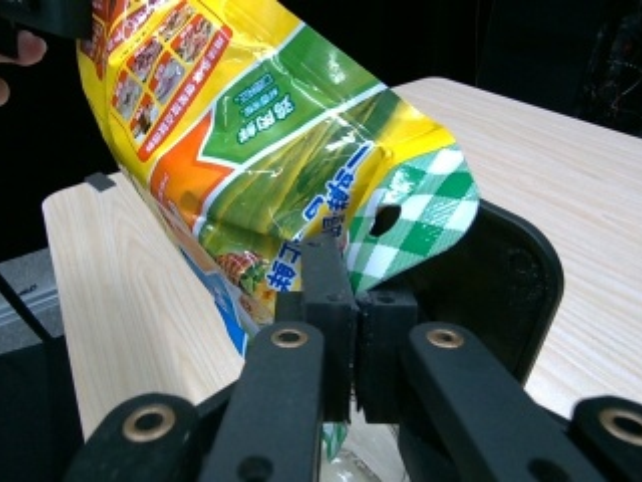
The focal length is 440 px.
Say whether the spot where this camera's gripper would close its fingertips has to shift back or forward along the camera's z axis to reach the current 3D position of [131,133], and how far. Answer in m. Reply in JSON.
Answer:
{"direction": "forward", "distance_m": 0.048}

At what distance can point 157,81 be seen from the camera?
0.15 meters

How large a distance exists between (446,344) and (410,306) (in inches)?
0.45

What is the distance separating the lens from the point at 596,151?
479 millimetres

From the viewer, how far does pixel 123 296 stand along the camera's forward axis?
0.34 m

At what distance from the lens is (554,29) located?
53.57 inches

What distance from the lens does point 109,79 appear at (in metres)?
0.17

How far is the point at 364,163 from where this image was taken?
0.340 feet

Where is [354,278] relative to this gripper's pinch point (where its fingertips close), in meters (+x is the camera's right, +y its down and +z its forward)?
(0.003, 0.002, -0.016)

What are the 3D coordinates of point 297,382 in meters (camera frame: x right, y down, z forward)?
(-0.003, 0.019, 0.059)

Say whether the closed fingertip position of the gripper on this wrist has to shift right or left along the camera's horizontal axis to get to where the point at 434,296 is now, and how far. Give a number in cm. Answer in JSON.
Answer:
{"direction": "right", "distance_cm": 3.1}

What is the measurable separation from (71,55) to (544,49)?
1.37m

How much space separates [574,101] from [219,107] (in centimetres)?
162.7

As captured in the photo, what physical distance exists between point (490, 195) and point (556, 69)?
125.9 centimetres

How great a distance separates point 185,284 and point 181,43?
9.23 inches

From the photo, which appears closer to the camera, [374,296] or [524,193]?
[374,296]

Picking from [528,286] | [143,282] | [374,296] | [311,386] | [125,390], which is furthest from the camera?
[143,282]

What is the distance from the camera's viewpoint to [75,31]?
17.0 cm

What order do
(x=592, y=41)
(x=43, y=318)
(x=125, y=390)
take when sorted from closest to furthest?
(x=125, y=390), (x=43, y=318), (x=592, y=41)

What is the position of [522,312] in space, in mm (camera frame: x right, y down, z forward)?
(56, 20, 124)

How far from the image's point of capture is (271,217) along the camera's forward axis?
12.1 centimetres

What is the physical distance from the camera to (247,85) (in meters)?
0.13

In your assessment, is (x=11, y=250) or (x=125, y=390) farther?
(x=11, y=250)

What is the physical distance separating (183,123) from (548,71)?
1.59 metres

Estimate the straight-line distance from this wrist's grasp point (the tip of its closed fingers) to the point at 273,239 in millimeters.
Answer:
21

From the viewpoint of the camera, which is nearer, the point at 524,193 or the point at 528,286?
the point at 528,286

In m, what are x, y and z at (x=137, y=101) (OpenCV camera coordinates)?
(-0.069, -0.052, 0.159)
